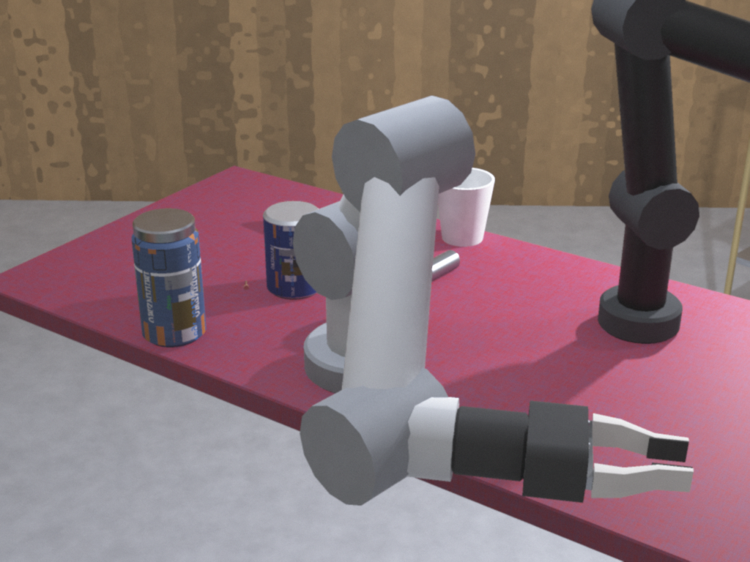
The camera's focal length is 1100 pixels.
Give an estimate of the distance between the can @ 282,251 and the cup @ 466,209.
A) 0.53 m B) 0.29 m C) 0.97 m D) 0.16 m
B) 0.29 m
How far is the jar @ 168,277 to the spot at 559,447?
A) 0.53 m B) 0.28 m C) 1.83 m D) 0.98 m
A) 0.53 m
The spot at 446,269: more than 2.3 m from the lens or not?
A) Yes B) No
B) No
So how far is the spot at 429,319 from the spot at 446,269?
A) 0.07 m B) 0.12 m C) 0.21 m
B) 0.12 m
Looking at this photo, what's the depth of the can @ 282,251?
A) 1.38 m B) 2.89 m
A) 1.38 m
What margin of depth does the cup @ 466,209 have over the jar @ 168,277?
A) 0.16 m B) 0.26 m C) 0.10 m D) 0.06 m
B) 0.26 m
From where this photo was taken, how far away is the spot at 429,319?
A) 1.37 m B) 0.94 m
A) 1.37 m
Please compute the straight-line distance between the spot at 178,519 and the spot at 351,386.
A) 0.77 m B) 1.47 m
B) 1.47 m
